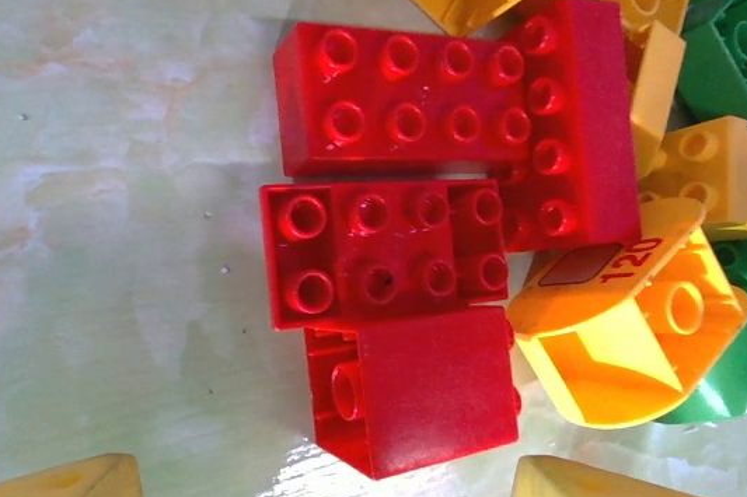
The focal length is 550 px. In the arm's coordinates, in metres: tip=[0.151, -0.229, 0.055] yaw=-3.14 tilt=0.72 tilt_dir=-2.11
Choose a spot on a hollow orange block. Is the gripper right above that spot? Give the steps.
Hollow orange block: at (620, 325)
Spot straight below the gripper: (254, 412)
Gap right in the picture ≈ 0.077 m
Gap up in the picture ≈ 0.023 m
Picture right, in the arm's axes = (cos(yaw), sin(yaw)) = (cos(-3.14), sin(-3.14)) = (-1.000, -0.002)
Picture up, in the arm's axes = (-sin(yaw), cos(yaw)) = (0.002, -1.000)
Move = gap right · picture right + gap up · picture up = 0.077 · (-1.000, -0.002) + 0.023 · (0.002, -1.000) = (-0.077, -0.023) m
New position = tip + move = (0.151, -0.229) + (-0.077, -0.023) = (0.074, -0.252) m
Length of the move = √((-0.077)² + (-0.023)²) = 0.080 m
Lined up (within 0.02 m)? 0.080 ≥ 0.02, so no
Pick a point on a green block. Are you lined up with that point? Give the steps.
Green block: at (732, 389)
Spot straight below the gripper: (254, 412)
Gap right in the picture ≈ 0.135 m
Gap up in the picture ≈ 0.004 m
Picture right, in the arm's axes = (cos(yaw), sin(yaw)) = (cos(-3.14), sin(-3.14)) = (-1.000, -0.002)
Picture up, in the arm's axes = (-sin(yaw), cos(yaw)) = (0.002, -1.000)
Move = gap right · picture right + gap up · picture up = 0.135 · (-1.000, -0.002) + 0.004 · (0.002, -1.000) = (-0.135, -0.004) m
New position = tip + move = (0.151, -0.229) + (-0.135, -0.004) = (0.016, -0.233) m
Length of the move = √((-0.135)² + (-0.004)²) = 0.135 m
Lined up (within 0.02 m)? 0.135 ≥ 0.02, so no
